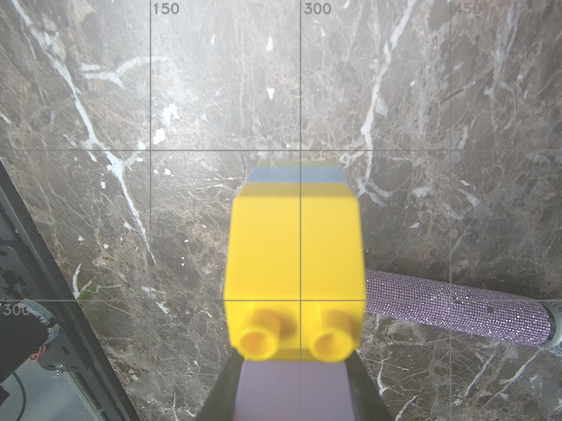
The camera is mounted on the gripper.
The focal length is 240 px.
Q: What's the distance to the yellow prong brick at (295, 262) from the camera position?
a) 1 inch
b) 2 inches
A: b) 2 inches
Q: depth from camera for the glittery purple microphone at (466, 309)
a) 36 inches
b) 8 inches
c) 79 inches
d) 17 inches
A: b) 8 inches
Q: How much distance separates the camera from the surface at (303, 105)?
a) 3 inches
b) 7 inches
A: b) 7 inches
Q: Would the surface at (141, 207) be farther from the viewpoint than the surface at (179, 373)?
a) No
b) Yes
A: a) No
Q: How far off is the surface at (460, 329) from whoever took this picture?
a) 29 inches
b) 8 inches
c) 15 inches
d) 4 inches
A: b) 8 inches
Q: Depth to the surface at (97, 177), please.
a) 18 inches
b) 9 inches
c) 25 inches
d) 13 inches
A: b) 9 inches
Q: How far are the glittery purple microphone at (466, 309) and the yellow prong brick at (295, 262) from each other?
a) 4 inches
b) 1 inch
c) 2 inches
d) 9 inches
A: d) 9 inches
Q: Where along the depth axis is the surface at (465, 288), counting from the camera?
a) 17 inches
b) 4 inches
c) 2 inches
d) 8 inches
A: d) 8 inches
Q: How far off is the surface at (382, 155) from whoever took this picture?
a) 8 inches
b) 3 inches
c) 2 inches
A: a) 8 inches
